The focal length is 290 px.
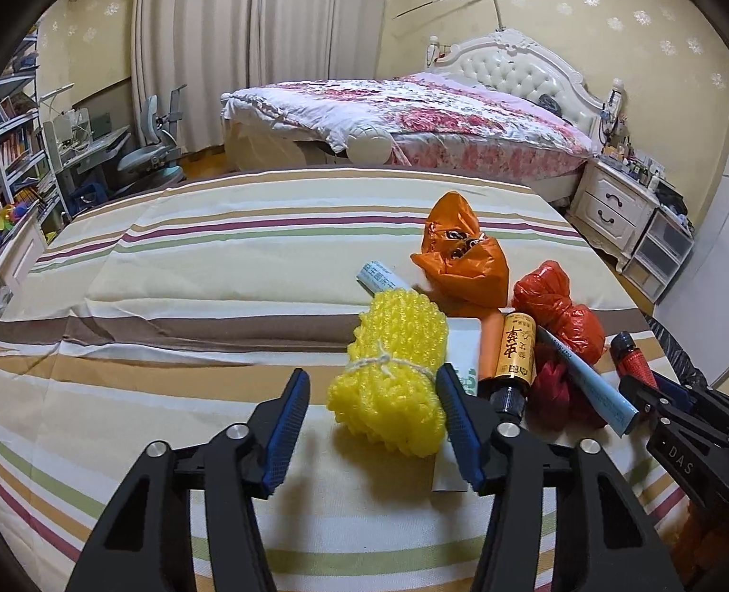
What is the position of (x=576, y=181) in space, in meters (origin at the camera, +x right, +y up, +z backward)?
(1.325, 0.734, -1.372)

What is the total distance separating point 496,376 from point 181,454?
14.4 centimetres

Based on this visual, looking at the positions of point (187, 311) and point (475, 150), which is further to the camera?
point (475, 150)

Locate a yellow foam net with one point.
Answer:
(390,377)

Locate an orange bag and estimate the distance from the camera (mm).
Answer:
(458, 263), 173 mm

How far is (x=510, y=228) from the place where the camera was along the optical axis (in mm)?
275

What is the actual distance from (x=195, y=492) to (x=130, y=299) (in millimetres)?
166

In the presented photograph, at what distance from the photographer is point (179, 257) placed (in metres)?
0.221

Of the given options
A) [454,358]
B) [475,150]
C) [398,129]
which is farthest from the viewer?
[475,150]

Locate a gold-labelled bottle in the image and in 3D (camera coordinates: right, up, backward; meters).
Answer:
(513, 358), at (0.080, -0.033, -0.141)

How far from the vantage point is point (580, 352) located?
13.8cm

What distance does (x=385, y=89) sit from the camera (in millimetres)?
1280

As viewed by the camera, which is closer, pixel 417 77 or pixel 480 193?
pixel 480 193

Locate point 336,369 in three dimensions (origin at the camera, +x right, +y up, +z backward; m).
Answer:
(-0.016, -0.041, -0.157)

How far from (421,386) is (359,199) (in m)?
0.239

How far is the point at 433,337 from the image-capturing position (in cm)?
12.1

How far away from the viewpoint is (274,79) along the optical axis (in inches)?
82.07

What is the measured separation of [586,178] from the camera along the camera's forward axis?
131.3cm

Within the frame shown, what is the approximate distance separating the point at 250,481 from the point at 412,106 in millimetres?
956

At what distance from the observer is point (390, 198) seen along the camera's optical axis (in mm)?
303

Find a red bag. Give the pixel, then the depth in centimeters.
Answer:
(558,306), 15.6 centimeters
